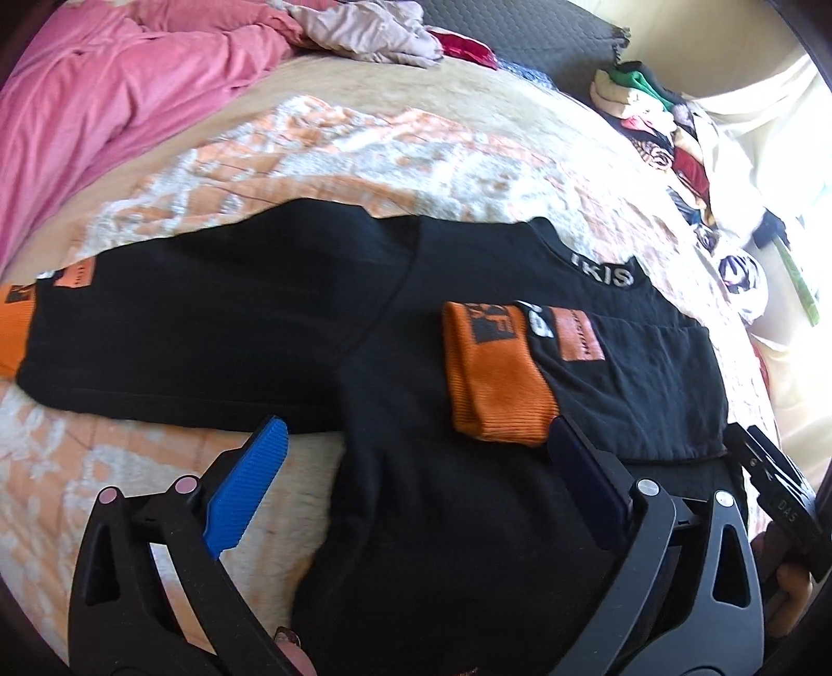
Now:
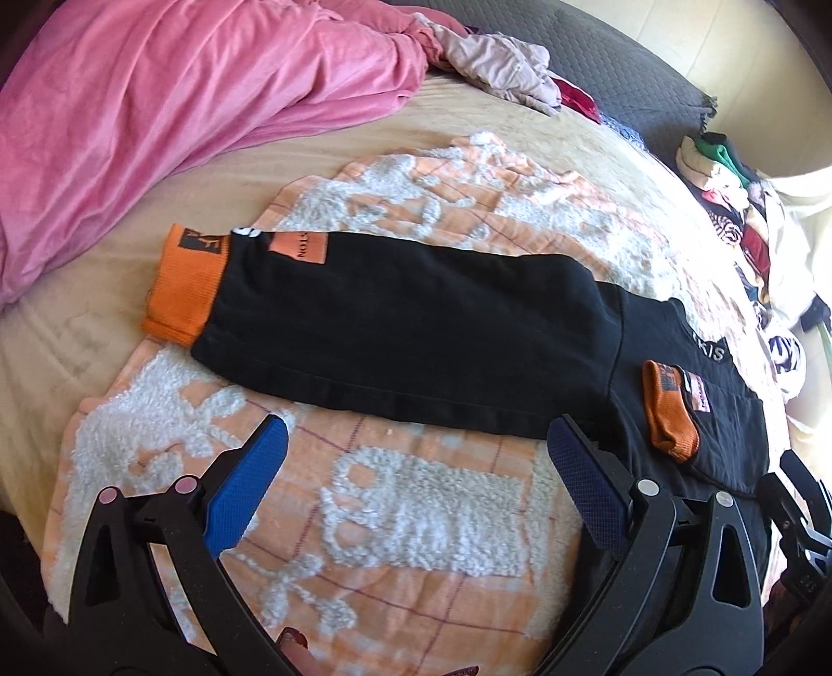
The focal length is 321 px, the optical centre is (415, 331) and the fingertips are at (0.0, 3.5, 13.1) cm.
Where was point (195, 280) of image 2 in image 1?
[15, 326]
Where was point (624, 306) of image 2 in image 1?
[423, 237]
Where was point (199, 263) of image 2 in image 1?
[17, 312]
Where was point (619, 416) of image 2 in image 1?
[346, 394]
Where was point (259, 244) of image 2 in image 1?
[51, 283]
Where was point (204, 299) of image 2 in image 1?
[21, 340]
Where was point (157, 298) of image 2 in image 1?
out of view
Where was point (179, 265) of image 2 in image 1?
[5, 318]
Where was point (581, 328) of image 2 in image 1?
[314, 281]
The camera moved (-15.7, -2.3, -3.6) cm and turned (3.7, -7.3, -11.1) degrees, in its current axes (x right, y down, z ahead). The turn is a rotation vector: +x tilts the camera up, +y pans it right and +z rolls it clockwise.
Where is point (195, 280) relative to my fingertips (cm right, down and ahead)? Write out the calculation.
Same point in image 1: (15, 326)
Lens distortion: too large to triangulate
Depth: about 16.7 cm
Right of the camera: about -13.9 cm
Down from the camera: about -3.2 cm
Offset = (right, down, depth) - fingertips = (-13.9, -3.2, 16.7) - (0.0, 3.5, 13.1) = (-13.9, -6.7, 3.6) cm
Is that point where the fingertips would close? no
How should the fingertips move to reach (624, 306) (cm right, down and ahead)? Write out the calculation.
Same point in image 1: (423, 237)
Lens distortion: too large to triangulate
Depth: about 26.3 cm
Right of the camera: about 20.3 cm
Down from the camera: about -2.5 cm
Offset = (right, down, depth) - fingertips = (20.3, -2.5, 26.3) - (0.0, 3.5, 13.1) = (20.3, -6.0, 13.2) cm
Is that point where the fingertips would close? no
